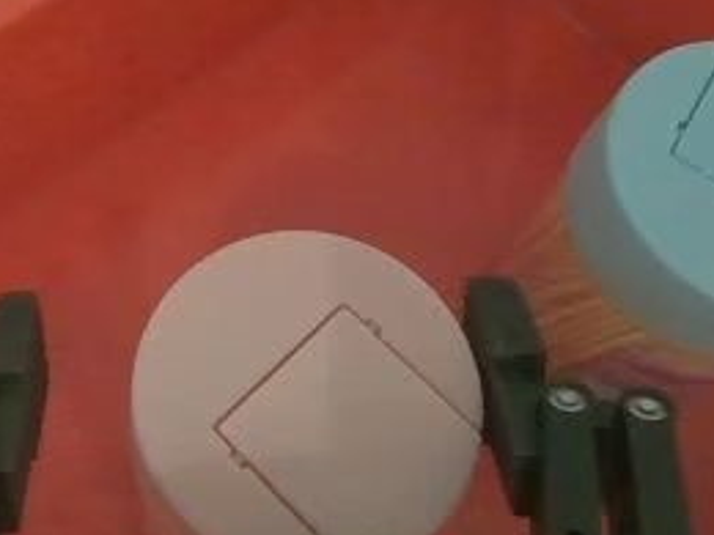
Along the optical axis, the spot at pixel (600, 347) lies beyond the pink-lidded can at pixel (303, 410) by 4.8 centimeters.
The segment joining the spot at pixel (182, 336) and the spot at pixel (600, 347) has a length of 8.2 centimeters.
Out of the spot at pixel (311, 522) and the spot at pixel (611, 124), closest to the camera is the spot at pixel (311, 522).
